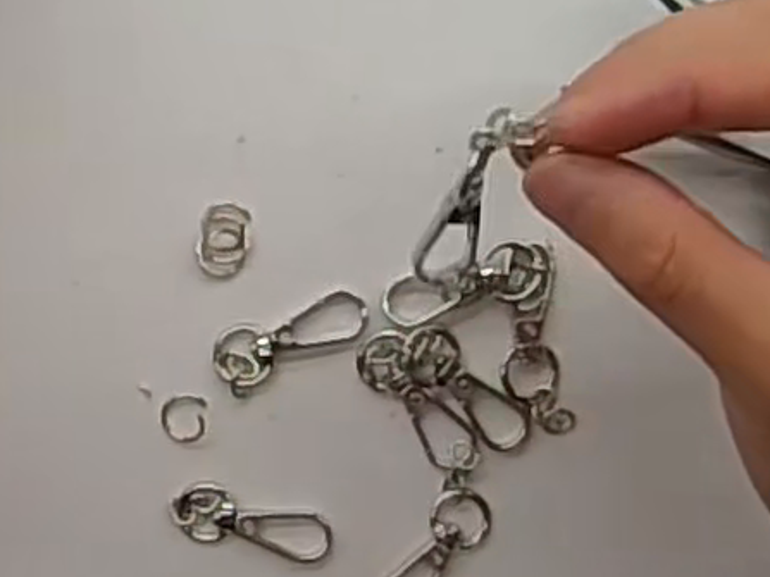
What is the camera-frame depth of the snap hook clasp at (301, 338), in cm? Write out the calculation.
Edges: (216, 376), (366, 303)
Real size parallel to the image plane ≈ 4.3 cm
Size in pixels = sqrt((366 - 216)^2 + (376 - 303)^2) = 167 px
Focal length ≈ 1180 px
Depth = focal length * real size / size in pixels = 1180 * 4.3 / 167 = 30.4 cm
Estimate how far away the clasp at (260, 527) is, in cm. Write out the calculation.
Edges: (170, 505), (332, 548)
Real size parallel to the image plane ≈ 4.3 cm
Size in pixels = sqrt((332 - 170)^2 + (548 - 505)^2) = 168 px
Depth = focal length * real size / size in pixels = 1180 * 4.3 / 168 = 30.2 cm
